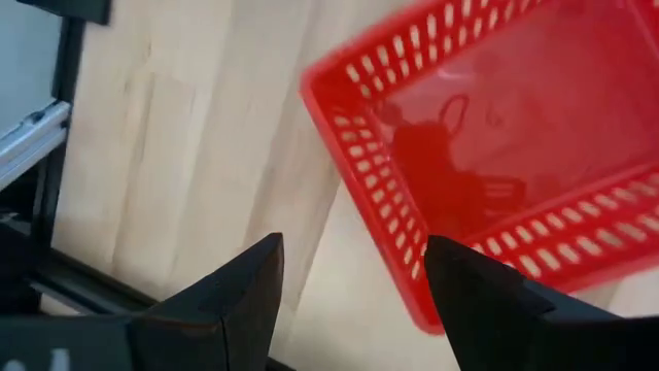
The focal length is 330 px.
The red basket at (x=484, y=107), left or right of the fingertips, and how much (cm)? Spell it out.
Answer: Right seven centimetres
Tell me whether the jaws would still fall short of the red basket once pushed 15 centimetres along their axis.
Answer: No
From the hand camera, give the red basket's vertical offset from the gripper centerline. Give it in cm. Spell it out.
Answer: Up four centimetres
